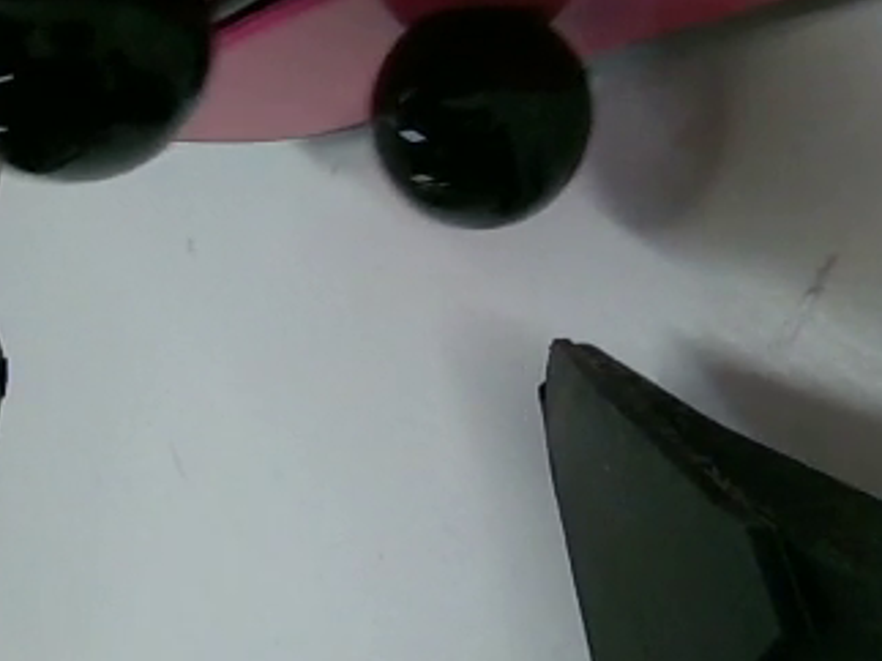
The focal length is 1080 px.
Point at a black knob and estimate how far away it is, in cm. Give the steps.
Location: (481, 113)
Edges: (372, 117), (591, 117)
Span in the image = 591 - 372 = 219 px
Physical span ≈ 3.0 cm
Distance = focal length * physical span / span in the image = 1080 * 3.0 / 219 = 14.8 cm
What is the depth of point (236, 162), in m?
0.27
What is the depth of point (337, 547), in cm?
22.5
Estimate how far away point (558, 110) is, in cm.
14.3
